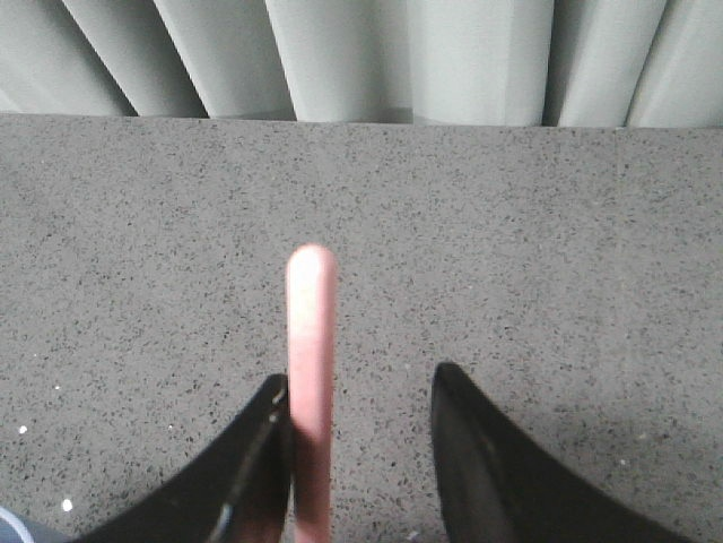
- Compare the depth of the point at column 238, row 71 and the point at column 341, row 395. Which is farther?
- the point at column 238, row 71
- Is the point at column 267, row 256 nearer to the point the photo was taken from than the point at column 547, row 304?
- nope
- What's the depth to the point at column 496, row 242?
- 34.2cm
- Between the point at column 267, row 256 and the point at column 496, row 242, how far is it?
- 14.7cm
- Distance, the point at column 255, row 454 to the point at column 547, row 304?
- 26.1cm
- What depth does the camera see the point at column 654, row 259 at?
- 31.8cm
